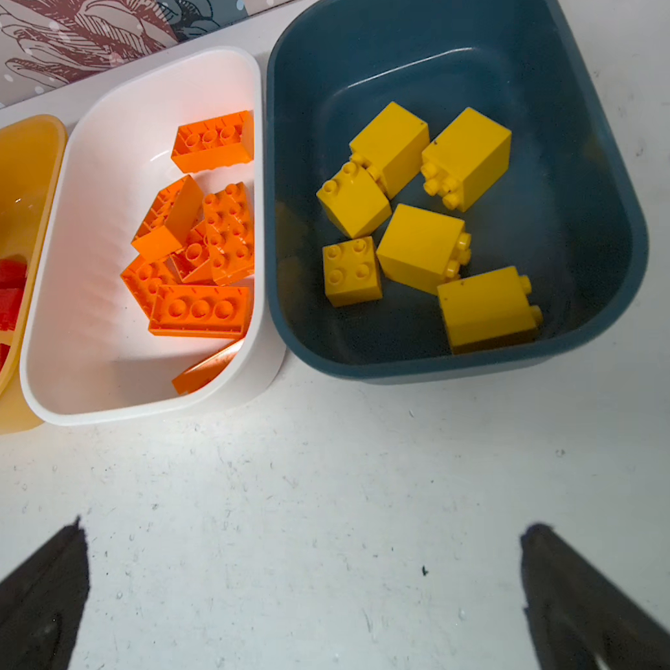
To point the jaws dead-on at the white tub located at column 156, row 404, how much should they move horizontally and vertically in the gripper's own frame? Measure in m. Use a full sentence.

Move the gripper 0.072 metres to the left and 0.057 metres down.

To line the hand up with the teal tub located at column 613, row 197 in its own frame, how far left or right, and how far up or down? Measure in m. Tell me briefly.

Shift 0.133 metres to the right and 0.040 metres up.

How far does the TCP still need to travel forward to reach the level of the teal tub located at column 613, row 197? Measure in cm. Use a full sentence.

The gripper's remaining advance to be level with the teal tub located at column 613, row 197 is 12.0 centimetres.

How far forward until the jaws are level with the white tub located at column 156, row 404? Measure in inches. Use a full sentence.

Projected onto the approach axis, the distance from the fingertips to the white tub located at column 156, row 404 comes to 4.4 inches.

